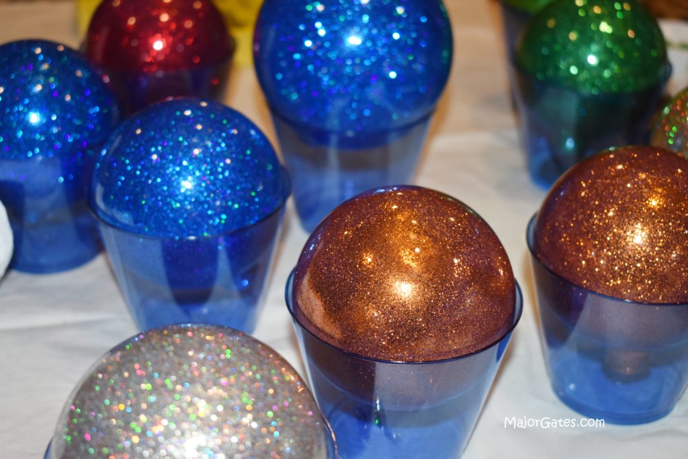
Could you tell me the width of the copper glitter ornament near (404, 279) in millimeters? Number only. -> 75
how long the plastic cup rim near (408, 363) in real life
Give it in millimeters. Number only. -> 78
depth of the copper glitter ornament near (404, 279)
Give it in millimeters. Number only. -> 434
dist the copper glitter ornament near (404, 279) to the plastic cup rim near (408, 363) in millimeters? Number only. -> 28
